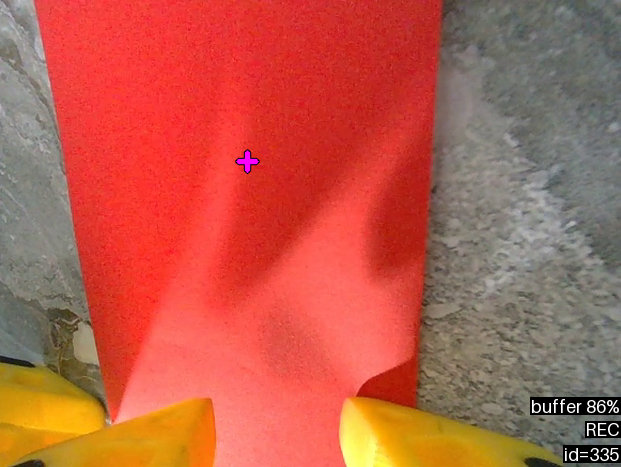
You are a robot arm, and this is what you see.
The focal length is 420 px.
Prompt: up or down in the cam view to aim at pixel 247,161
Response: up

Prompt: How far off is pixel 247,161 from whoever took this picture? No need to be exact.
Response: 8 cm

